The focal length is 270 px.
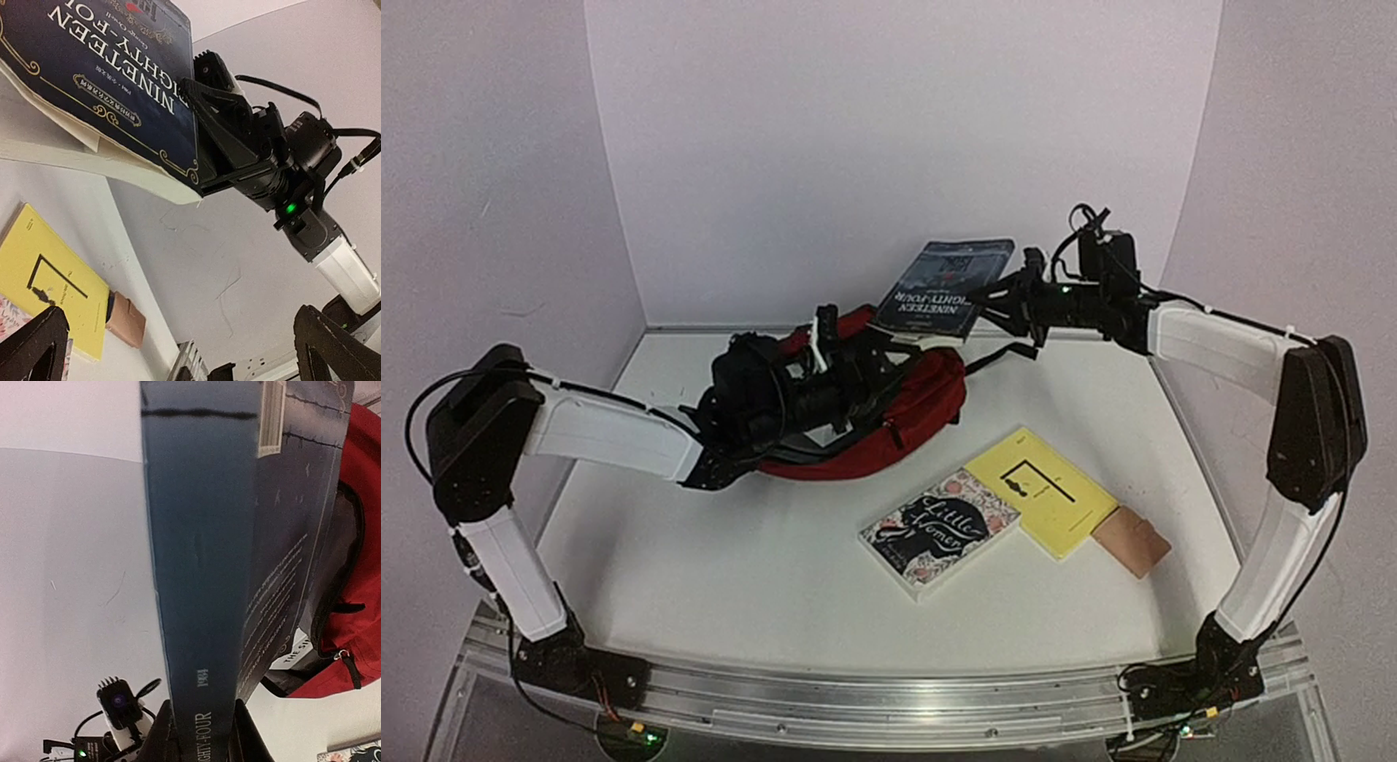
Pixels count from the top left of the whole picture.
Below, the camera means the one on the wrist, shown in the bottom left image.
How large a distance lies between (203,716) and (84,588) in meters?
0.715

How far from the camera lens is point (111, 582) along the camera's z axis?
0.739m

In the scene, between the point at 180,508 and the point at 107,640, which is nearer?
the point at 180,508

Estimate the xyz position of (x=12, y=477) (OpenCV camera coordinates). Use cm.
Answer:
(-51.3, -26.6, 64.0)

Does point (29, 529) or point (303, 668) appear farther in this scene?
point (29, 529)

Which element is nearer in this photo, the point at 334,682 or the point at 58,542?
the point at 334,682

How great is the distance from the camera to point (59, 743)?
467mm

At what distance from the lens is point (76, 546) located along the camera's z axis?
70.6 centimetres

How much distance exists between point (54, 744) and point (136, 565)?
0.508 meters

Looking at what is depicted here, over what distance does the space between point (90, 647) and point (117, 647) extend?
79 mm

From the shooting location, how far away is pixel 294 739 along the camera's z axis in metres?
0.382

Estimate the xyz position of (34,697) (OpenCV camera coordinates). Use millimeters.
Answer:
(-471, 371, 669)

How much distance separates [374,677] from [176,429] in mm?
317

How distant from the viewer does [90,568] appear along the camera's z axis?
2.364ft

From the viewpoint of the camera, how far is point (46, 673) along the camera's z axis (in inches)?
26.87

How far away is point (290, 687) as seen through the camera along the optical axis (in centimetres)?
34.6

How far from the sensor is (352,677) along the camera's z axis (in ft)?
0.817
